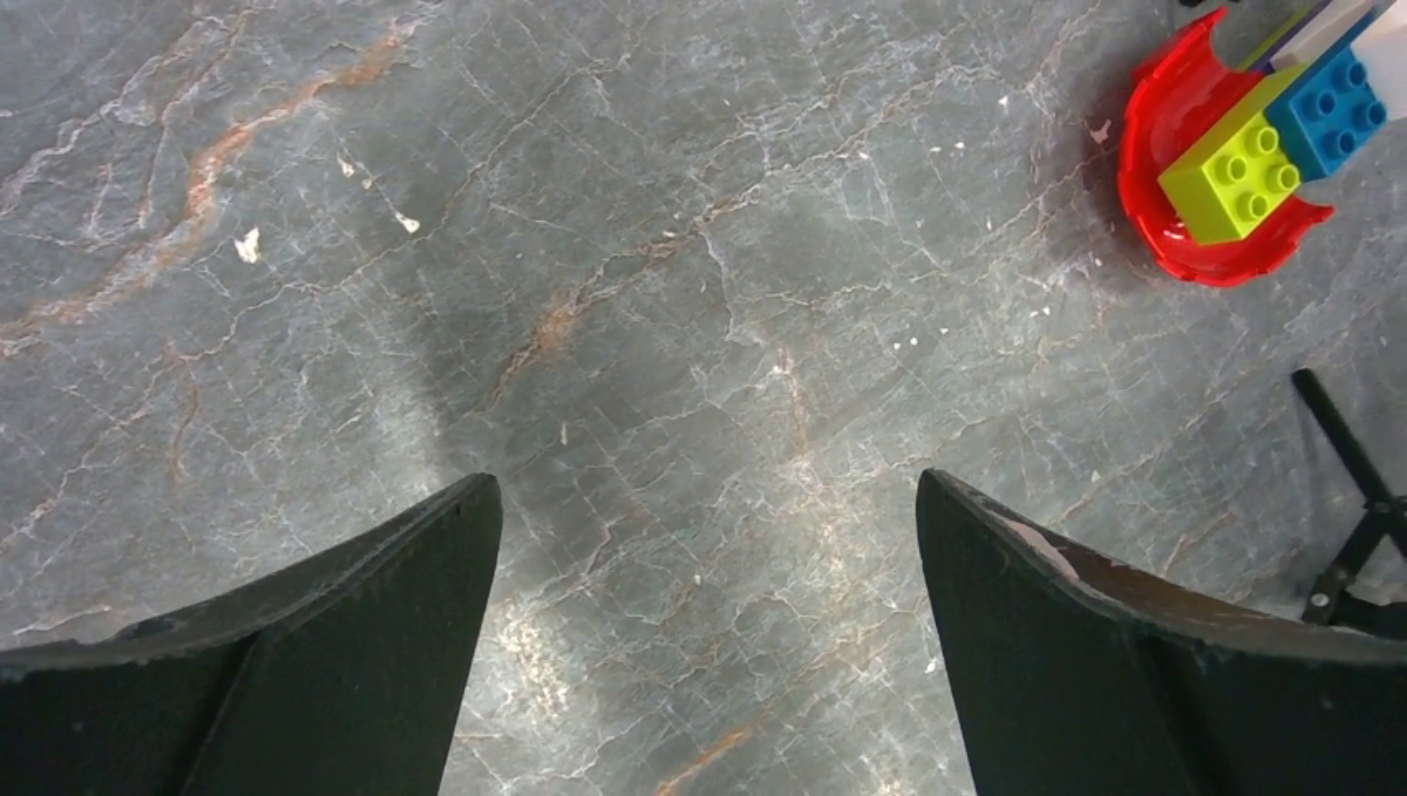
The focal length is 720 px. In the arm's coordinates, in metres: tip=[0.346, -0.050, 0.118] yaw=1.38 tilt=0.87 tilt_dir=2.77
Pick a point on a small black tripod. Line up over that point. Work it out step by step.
Small black tripod: at (1374, 617)
Spot straight below the gripper: (643, 442)
Offset right in the image ~ 0.333 m
Offset up in the image ~ -0.088 m
Image right, in the arm's axes = (cos(yaw), sin(yaw)) = (cos(1.38), sin(1.38)) = (0.190, 0.982)
Image up, in the arm's axes = (-sin(yaw), cos(yaw)) = (-0.982, 0.190)
Move = offset right * image right + offset up * image up = 0.333 * (0.190, 0.982) + (-0.088) * (-0.982, 0.190) = (0.150, 0.310) m
New position = tip + move = (0.346, -0.050) + (0.150, 0.310) = (0.496, 0.260) m
Length of the move = sqrt(0.150**2 + 0.310**2) = 0.344 m
Lined up before moving (within 0.02 m)? 0.344 >= 0.02, so no
